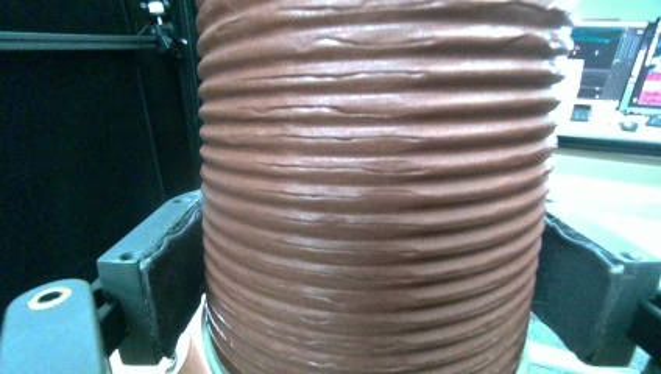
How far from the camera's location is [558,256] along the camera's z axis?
0.241 ft

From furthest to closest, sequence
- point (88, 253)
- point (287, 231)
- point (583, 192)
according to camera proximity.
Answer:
point (583, 192)
point (88, 253)
point (287, 231)

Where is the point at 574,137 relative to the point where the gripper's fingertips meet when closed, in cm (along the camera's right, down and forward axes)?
(67.0, -14.2, 82.0)

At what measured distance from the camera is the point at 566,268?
0.236ft

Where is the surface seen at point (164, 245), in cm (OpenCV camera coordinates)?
(-3.3, 1.2, 6.8)

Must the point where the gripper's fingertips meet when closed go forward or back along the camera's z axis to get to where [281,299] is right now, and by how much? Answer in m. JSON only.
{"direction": "back", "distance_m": 0.054}

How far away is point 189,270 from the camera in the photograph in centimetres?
7.6

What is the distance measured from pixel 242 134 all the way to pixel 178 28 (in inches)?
51.79

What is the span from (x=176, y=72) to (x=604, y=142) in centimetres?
138.3

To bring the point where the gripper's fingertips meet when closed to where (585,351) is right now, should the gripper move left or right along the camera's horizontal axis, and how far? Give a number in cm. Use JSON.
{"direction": "right", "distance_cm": 4.4}

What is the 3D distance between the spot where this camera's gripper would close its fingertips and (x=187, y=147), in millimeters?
1378

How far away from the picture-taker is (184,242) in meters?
0.074

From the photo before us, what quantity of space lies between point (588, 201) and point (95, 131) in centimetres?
176.7

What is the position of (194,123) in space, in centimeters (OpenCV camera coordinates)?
(-51.9, -24.1, 129.5)

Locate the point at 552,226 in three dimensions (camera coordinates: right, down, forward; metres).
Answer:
(0.049, 0.009, 0.074)

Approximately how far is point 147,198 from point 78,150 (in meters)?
0.302

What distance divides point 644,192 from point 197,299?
167.8cm

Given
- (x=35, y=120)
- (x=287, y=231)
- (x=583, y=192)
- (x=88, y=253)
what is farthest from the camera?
(x=583, y=192)

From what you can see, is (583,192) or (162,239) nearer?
(162,239)

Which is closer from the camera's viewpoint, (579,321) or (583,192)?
(579,321)

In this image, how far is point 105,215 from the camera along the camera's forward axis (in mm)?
1067

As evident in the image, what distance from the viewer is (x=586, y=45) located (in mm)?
1505

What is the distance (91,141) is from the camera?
99.8 cm

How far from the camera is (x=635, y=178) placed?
1250 millimetres

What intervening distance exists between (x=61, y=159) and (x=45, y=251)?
251 millimetres

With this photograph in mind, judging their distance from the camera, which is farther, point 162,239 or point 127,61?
point 127,61

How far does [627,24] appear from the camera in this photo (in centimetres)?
144.1
